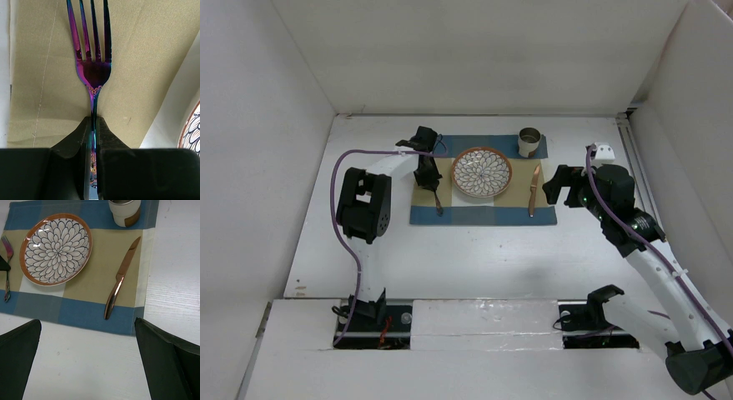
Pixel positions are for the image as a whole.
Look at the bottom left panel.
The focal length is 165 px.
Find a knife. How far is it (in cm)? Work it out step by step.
Position in the image: (121, 279)
Opposite edges: (104, 318), (134, 240)
Size in pixels = √((134 − 104)² + (318 − 240)²) = 84 px
True size ≈ 20.2 cm
Depth = focal length × true size ÷ size in pixels = 165 × 20.2 ÷ 84 = 39.7 cm
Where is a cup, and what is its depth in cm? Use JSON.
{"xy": [123, 209], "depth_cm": 35.6}
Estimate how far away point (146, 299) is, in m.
0.362
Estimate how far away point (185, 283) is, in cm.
34.8
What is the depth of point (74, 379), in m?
0.366
